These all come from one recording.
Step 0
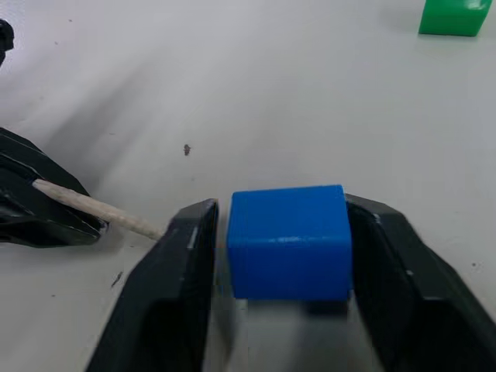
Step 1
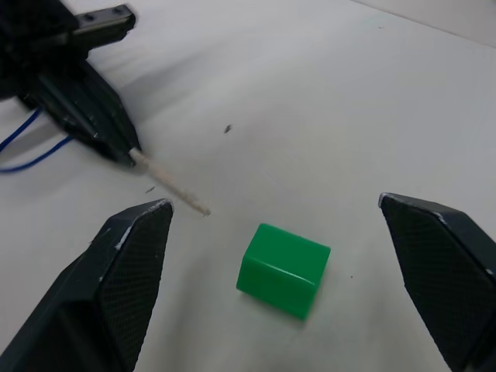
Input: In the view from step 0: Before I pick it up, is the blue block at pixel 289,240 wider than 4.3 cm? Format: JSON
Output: {"estimate": false}
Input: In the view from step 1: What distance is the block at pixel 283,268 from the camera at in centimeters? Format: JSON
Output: {"estimate_cm": 11.0}
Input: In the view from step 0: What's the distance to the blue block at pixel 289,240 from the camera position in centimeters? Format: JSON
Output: {"estimate_cm": 7.5}
